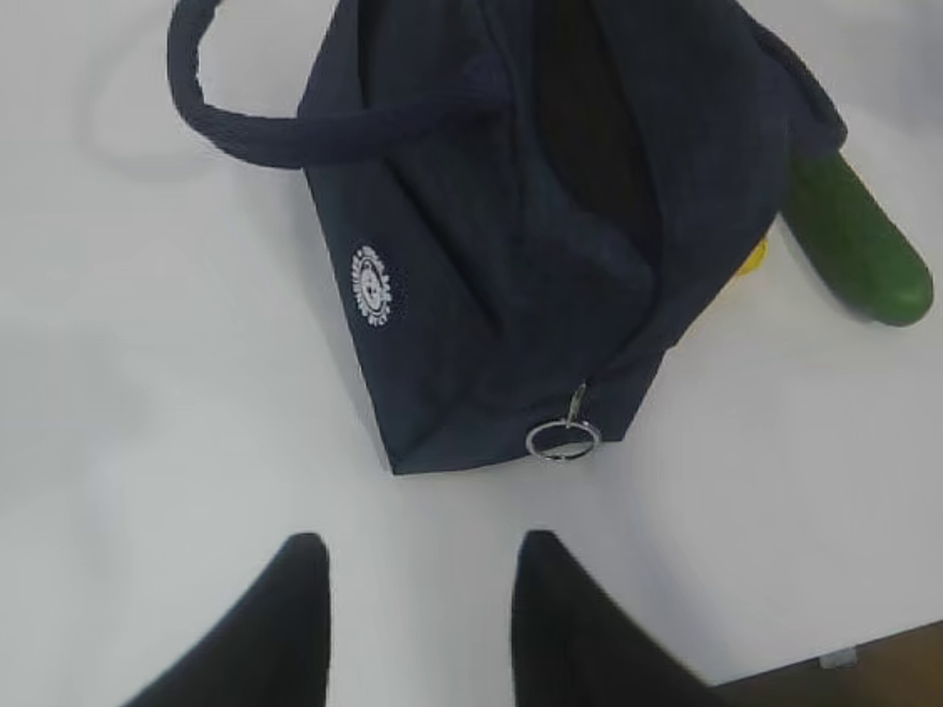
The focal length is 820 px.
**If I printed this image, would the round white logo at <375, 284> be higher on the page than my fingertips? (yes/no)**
Yes

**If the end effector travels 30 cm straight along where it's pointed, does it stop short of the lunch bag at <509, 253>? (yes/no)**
No

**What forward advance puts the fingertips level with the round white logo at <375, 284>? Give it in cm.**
21 cm

